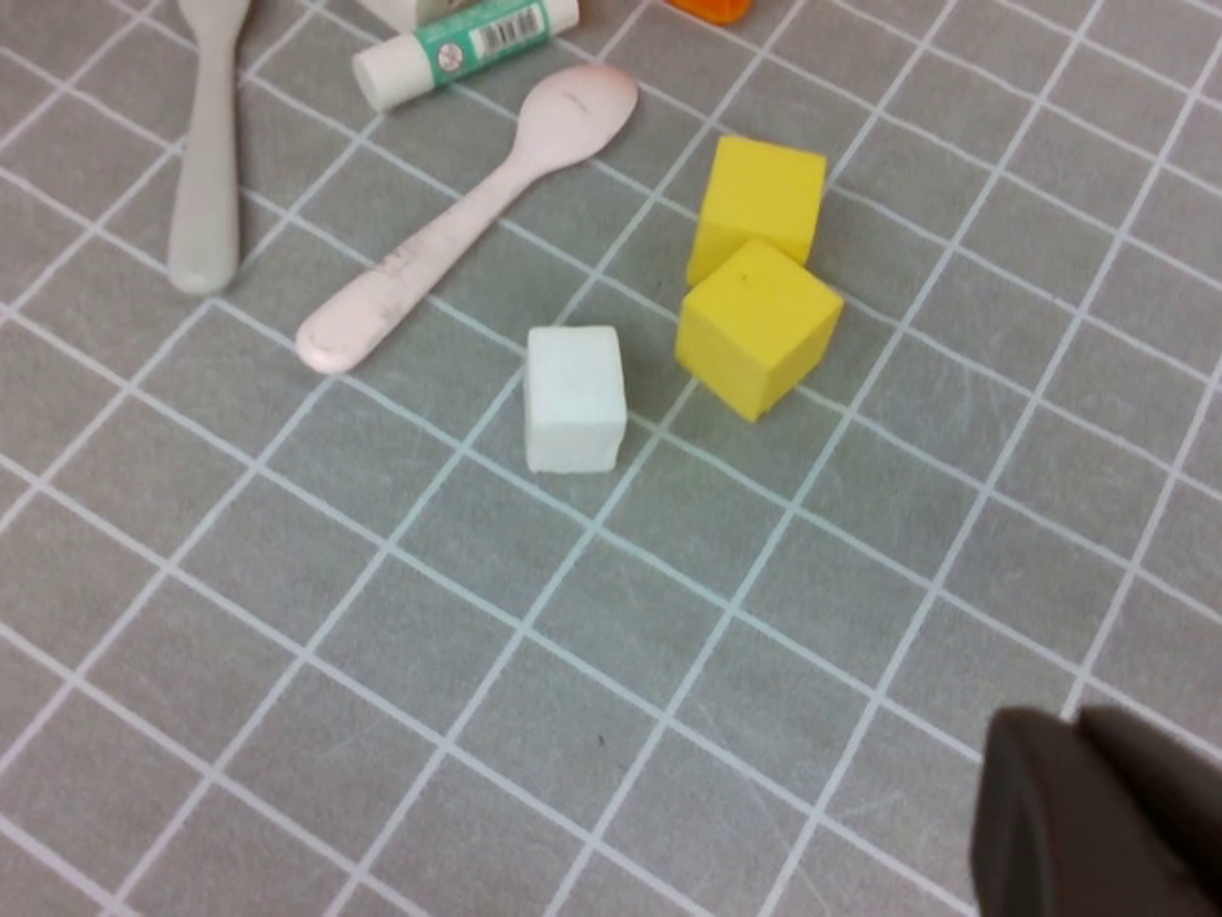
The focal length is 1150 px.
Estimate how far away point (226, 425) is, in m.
0.364
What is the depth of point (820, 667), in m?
0.346
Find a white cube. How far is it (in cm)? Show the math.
Location: (577, 398)
Edge pixels: (575, 327), (575, 472)
Apparent size = 472 − 327 = 145 px
True size ≈ 4.6 cm
Distance from the camera = focal length × true size / apparent size = 1150 × 4.6 / 145 = 36.5 cm
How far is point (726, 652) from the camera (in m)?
0.345
